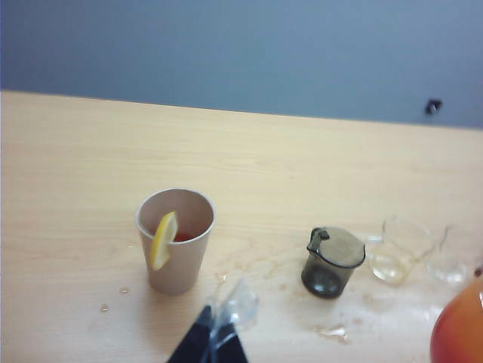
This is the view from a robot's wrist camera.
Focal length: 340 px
from the fingertips, is the beige paper cup under 44 cm away
Return a boolean. true
With respect to the gripper, is the lemon slice located on the left or on the right? Reply in plain English. Relative to the gripper, the lemon slice is on the left.
How far forward along the gripper's pointing direction does the lemon slice sit relative to the gripper's fingertips? Reply in plain English. Along the tool axis, the lemon slice sits beyond the tool tip by 15.5 cm.
